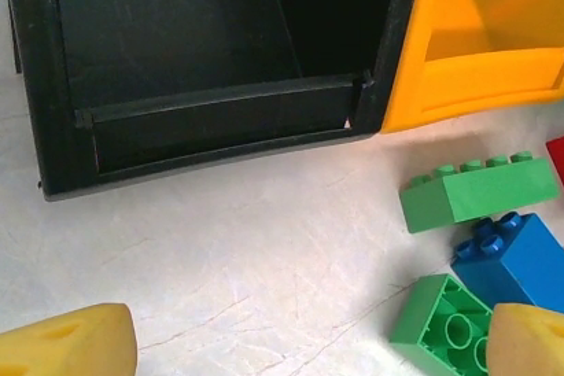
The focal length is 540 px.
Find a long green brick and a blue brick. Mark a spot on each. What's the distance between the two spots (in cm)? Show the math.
Long green brick: pixel (478, 187), depth: about 22.2 cm
Blue brick: pixel (522, 260), depth: about 22.1 cm
Gap across the image: about 3.5 cm
Depth gap = 22.2 - 22.1 = 0.1 cm
Distance = sqrt(gap across the image^2 + depth gap^2) = sqrt(3.5^2 + 0.1^2) = 3.5 cm
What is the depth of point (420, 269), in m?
0.236
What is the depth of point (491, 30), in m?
0.295
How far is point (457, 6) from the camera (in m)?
0.297
